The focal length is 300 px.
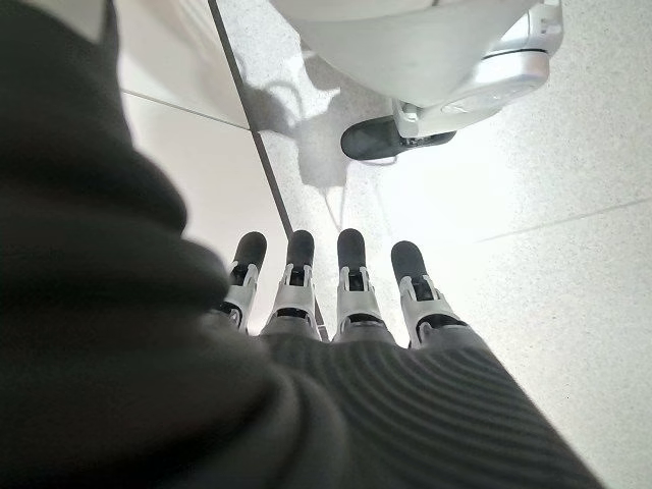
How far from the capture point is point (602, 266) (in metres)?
0.443

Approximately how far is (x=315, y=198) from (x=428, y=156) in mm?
190

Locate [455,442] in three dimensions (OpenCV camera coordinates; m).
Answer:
(0.027, 0.034, 0.052)

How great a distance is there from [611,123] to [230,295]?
0.580 metres

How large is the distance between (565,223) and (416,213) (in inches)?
8.34

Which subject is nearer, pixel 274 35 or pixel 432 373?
pixel 432 373

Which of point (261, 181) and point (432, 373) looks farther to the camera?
point (261, 181)

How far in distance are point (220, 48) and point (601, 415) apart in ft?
2.783

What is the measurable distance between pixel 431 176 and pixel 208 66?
0.361 m

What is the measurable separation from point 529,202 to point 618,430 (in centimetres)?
41.6

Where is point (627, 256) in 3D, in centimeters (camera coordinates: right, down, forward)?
(47.8, 1.5, 43.3)

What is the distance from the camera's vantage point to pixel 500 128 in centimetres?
44.6

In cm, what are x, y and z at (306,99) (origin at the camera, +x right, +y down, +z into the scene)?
(1.0, -24.5, 50.5)

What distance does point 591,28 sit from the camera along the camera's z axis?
0.396 m

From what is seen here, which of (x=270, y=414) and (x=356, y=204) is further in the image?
(x=356, y=204)

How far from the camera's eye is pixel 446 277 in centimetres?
49.2

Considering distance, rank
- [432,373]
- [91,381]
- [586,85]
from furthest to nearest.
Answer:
1. [586,85]
2. [432,373]
3. [91,381]

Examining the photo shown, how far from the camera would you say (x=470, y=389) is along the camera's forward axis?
0.061 m

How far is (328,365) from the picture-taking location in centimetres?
6.7

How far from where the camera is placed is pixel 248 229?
38.3cm

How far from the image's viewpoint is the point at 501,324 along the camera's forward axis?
48.8cm

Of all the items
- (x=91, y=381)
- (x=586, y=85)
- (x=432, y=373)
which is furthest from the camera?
(x=586, y=85)

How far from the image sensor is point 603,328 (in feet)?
1.503
